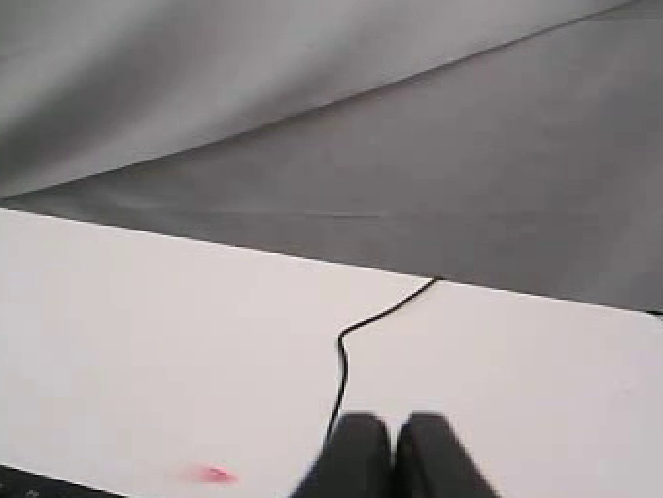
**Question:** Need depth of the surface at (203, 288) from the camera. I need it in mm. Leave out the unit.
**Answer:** 676

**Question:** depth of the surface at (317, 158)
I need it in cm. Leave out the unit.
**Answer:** 115.2

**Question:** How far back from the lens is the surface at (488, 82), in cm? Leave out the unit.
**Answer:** 106.5

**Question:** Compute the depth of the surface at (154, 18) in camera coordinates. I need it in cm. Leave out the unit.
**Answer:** 114.1

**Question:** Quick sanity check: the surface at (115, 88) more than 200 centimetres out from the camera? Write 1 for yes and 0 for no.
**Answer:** 0

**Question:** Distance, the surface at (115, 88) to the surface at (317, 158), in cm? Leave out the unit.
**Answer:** 26.3

